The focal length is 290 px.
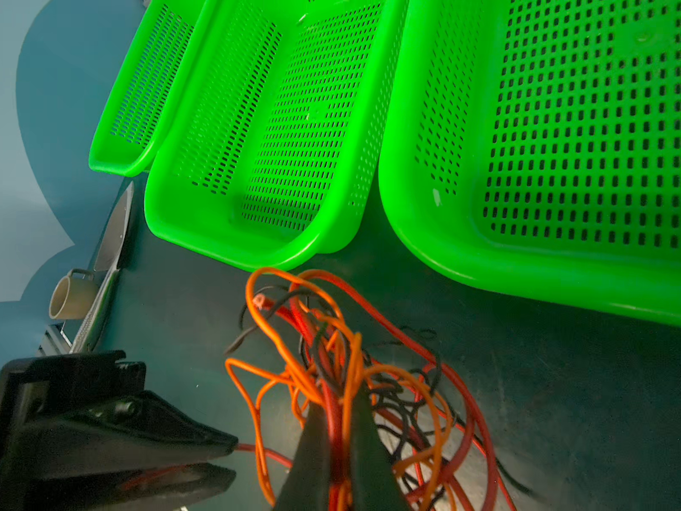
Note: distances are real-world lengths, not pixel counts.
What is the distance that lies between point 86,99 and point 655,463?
0.905 meters

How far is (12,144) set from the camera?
1.636 feet

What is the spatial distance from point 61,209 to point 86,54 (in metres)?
0.303

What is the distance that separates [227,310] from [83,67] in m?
0.608

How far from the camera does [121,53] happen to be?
1.946 feet

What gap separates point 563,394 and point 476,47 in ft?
0.812

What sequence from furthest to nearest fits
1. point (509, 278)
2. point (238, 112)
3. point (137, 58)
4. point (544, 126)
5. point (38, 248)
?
point (38, 248)
point (137, 58)
point (238, 112)
point (544, 126)
point (509, 278)

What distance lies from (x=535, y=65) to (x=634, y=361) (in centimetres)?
21.1

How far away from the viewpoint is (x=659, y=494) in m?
0.163

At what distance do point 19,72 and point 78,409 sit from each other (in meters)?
0.694

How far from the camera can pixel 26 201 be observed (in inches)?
20.91

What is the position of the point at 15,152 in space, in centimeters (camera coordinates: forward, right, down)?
(50.4, -61.2, -18.0)

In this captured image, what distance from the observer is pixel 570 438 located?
0.598ft

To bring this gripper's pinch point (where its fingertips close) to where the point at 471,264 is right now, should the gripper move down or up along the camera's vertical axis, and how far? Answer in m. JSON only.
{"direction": "up", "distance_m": 0.042}

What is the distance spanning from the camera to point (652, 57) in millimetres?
199

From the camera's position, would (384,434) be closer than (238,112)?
Yes

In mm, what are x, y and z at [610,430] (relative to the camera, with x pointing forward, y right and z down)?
(175, 154, 93)

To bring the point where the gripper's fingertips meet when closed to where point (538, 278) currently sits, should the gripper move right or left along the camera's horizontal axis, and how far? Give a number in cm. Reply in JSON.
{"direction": "right", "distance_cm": 8.4}

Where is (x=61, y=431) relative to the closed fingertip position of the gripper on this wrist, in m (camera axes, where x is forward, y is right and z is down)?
(0.027, -0.119, 0.026)

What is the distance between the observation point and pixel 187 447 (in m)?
0.142

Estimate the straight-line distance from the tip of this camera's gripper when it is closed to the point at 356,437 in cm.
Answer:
2.6

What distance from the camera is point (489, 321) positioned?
215mm

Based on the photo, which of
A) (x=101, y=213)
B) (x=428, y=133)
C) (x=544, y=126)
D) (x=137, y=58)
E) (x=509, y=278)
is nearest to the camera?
(x=509, y=278)

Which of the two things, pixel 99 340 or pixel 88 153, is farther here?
pixel 88 153

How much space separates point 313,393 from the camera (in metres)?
0.088

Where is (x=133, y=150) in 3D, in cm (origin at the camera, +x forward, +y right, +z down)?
(49.1, -37.2, -17.6)

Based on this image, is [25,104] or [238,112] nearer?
[238,112]
